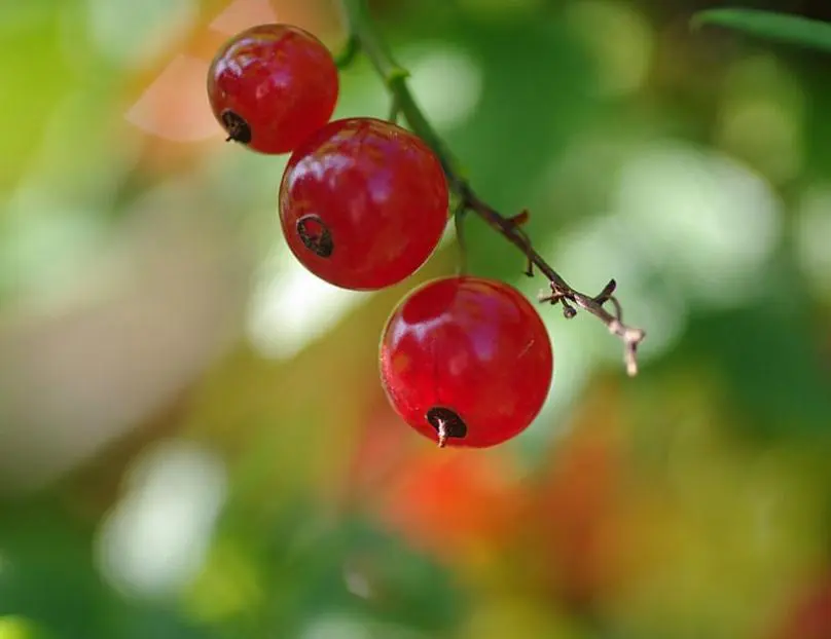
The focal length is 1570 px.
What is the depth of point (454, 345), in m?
0.08
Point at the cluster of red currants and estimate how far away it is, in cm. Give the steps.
Position in the image: (384, 240)
Opposite edges: (239, 34), (519, 431)
Size in the image = √((519 - 239)² + (431 - 34)²) = 486 px
Real size ≈ 2.5 cm
Depth = focal length × real size / size in the image = 1570 × 2.5 / 486 = 8.1 cm
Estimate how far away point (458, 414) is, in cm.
8.1
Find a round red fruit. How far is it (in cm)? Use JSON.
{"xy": [467, 362], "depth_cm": 8.1}
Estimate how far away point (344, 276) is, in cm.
8.1
